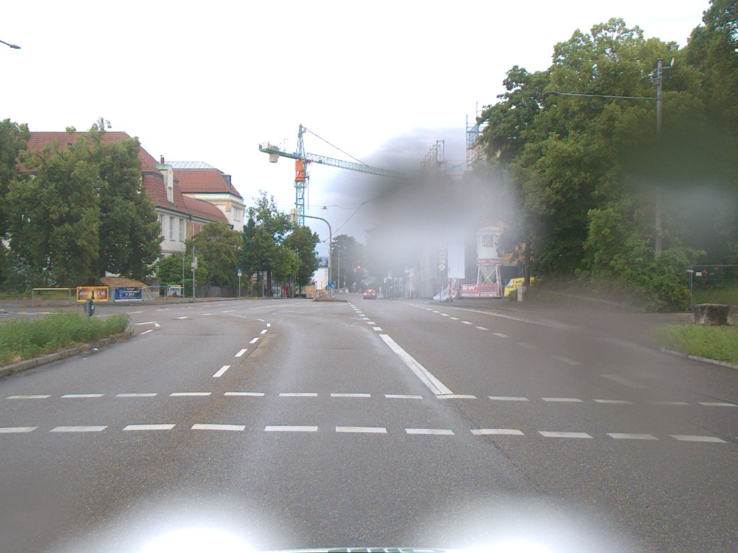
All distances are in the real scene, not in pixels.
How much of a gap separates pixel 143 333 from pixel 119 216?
38571 mm

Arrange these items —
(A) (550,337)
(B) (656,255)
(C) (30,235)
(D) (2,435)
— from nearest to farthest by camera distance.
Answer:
(D) (2,435), (A) (550,337), (B) (656,255), (C) (30,235)

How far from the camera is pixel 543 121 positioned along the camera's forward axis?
42.5 m

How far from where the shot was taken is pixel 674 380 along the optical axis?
12190 millimetres

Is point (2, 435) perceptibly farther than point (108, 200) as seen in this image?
No

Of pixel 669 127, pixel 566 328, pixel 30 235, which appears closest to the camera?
pixel 566 328

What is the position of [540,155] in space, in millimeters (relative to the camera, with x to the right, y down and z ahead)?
(10321, -6963, 45081)

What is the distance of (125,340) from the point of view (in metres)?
18.3

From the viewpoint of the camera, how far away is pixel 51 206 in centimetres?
4835

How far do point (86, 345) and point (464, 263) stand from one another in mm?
58734

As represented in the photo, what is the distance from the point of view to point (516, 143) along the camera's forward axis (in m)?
48.3

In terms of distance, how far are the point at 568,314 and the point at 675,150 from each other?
11.4m

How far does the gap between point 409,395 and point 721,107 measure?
15.6m

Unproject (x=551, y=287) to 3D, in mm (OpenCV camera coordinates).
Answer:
(11296, 670, 46341)

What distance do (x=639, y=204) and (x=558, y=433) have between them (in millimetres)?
30739

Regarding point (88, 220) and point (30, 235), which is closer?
point (88, 220)

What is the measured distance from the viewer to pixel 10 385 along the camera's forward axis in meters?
10.7

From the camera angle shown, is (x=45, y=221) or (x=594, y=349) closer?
(x=594, y=349)

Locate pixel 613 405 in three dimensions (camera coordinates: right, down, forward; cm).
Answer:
(308, 155, 948)

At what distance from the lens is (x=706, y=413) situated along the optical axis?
917cm

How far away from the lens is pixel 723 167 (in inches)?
790

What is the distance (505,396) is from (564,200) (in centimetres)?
3098

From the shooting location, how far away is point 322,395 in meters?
9.72
